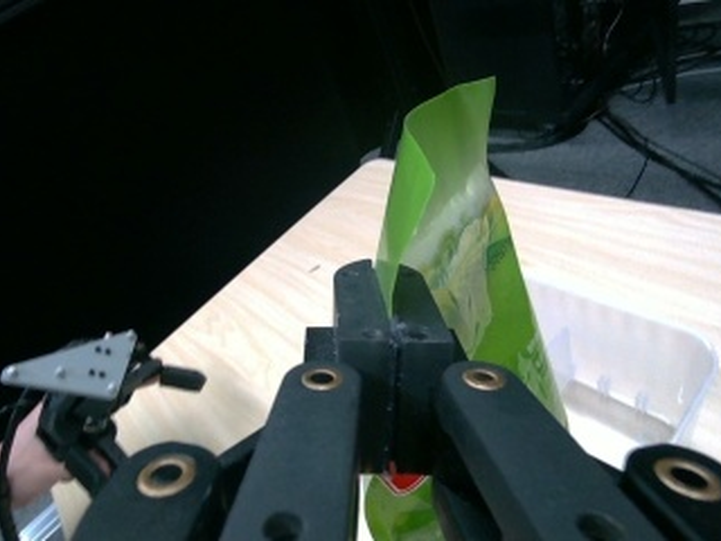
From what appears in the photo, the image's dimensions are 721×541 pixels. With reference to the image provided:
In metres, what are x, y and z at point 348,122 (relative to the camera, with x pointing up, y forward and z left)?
(0.487, 1.616, 0.043)

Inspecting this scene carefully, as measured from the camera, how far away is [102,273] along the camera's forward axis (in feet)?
3.811

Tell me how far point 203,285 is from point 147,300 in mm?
163

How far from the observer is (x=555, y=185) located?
59.95 inches

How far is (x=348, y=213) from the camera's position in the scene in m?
0.680

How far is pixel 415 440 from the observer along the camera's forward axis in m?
0.083

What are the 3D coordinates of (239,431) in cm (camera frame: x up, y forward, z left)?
(-15.6, 46.8, 11.7)

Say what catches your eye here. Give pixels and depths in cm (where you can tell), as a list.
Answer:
- tub (643, 361): 32.4 cm
- pouch (444, 242)

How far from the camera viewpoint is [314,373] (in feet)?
0.241

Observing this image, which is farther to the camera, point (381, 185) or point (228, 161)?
point (228, 161)

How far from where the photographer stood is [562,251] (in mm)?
486

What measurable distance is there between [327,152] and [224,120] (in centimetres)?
39.0

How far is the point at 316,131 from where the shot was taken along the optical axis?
1.526m

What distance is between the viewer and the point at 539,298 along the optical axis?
356 millimetres

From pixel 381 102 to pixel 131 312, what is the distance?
40.15 inches

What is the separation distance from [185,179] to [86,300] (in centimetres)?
39.1

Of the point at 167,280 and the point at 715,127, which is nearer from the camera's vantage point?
the point at 167,280

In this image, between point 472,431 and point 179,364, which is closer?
point 472,431
